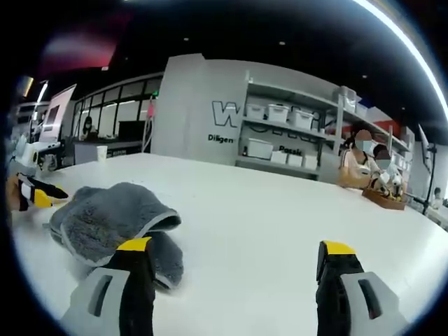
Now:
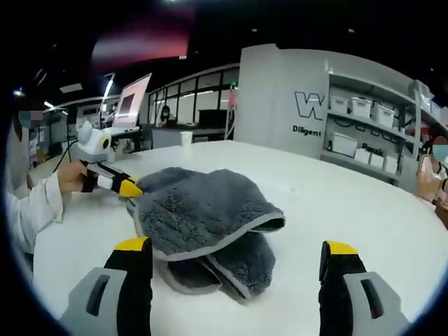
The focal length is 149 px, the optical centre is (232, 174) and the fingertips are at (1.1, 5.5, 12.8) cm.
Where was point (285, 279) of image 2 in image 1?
[199, 269]
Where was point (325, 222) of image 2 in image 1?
[228, 218]
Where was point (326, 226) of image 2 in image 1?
[229, 222]
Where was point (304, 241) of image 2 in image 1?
[206, 236]
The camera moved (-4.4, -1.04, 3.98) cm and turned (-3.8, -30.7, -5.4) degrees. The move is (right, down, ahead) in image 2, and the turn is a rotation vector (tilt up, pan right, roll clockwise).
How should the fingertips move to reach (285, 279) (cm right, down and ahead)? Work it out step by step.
Same point in image 1: (199, 269)
Lens distortion: too large to triangulate
Depth by eye ≈ 13.9 cm
Right of the camera ≈ 6.5 cm
Down from the camera ≈ 12.8 cm
Offset = (right, down, depth) - fingertips = (6.5, 12.8, 13.9) - (1.1, 5.5, 12.8) = (5.4, 7.3, 1.1) cm
Would the fingertips close on that exact spot? no
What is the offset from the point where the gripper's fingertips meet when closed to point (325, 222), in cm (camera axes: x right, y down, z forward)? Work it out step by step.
Same point in image 1: (228, 218)
Lens distortion: too large to triangulate
Depth by eye ≈ 25.0 cm
Right of the camera ≈ 19.1 cm
Down from the camera ≈ 9.8 cm
Offset = (right, down, depth) - fingertips = (19.1, 9.8, 25.0) - (1.1, 5.5, 12.8) = (18.0, 4.3, 12.2) cm
Would the fingertips close on that exact spot? no
